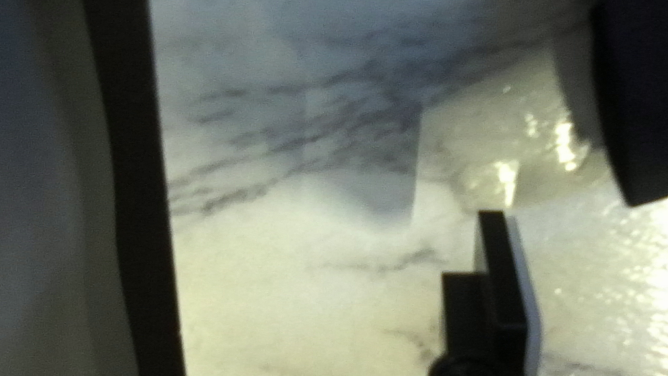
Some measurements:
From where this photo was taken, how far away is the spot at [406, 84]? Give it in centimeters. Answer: Looks like 15.6 cm.
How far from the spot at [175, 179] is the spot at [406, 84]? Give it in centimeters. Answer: Approximately 5.7 cm.
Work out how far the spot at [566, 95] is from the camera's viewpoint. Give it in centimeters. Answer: Depth: 15.5 cm.
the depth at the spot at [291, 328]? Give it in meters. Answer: Around 0.191 m.
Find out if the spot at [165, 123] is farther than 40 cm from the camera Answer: No.
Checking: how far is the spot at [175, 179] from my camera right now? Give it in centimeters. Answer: 17.1 cm from the camera.
